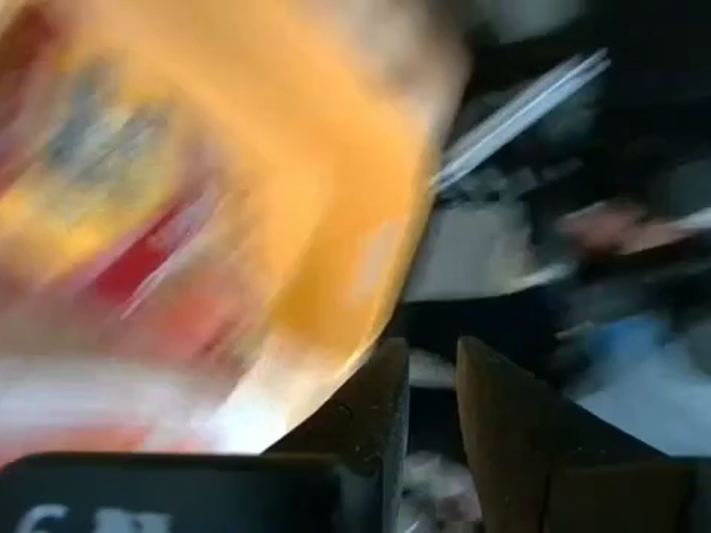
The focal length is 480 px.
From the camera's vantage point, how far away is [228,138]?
275 mm

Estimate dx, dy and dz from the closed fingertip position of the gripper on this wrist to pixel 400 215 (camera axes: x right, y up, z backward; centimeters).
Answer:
(1.1, 5.1, -18.3)

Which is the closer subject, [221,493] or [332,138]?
[221,493]

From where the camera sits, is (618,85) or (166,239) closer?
(166,239)

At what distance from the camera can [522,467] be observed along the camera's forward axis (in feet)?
0.21

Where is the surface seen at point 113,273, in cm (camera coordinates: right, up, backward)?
(-12.1, -0.3, -24.8)

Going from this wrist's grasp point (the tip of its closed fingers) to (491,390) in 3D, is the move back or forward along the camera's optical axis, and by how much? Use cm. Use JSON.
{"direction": "back", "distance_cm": 3.0}

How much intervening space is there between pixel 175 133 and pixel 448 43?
27.5cm

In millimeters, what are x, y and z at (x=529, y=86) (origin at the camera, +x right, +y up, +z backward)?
(150, 155, -404)

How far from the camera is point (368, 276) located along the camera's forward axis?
0.965ft

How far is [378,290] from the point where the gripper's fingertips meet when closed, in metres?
0.18

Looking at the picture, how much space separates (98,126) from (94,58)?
0.03 metres

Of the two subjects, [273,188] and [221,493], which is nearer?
[221,493]

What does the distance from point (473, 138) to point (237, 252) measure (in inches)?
9.49

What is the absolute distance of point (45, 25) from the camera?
21.5cm

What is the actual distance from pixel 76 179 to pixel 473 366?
0.706 feet

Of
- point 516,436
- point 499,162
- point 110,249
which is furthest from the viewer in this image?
point 499,162

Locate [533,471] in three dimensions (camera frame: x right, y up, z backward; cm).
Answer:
(2.3, -2.7, -6.1)

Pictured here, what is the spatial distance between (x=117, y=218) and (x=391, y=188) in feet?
0.49

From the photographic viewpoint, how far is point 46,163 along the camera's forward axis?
221 millimetres

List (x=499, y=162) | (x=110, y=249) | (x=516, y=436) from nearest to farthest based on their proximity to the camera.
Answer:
(x=516, y=436)
(x=110, y=249)
(x=499, y=162)

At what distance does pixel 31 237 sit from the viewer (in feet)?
0.72

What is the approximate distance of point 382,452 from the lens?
0.194 ft

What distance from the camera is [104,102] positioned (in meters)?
0.23

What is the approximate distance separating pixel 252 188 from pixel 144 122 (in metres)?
0.07

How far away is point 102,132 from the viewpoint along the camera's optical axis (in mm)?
233

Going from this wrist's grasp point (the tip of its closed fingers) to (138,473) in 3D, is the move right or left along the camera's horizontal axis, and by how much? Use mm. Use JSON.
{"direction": "left", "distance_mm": 33}
